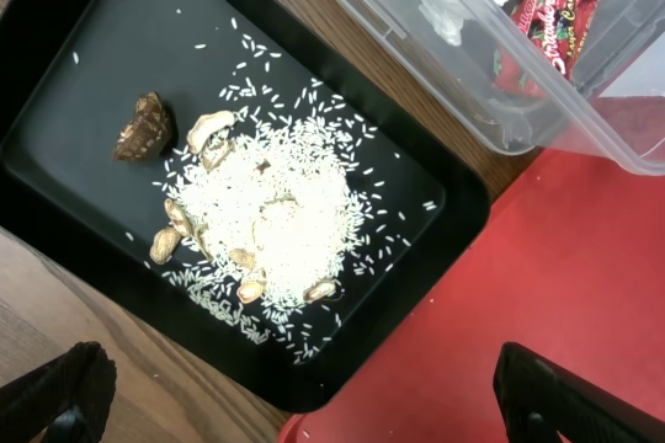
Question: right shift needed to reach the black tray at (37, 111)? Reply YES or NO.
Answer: NO

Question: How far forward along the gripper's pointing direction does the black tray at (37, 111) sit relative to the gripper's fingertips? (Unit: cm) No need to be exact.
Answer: 18 centimeters

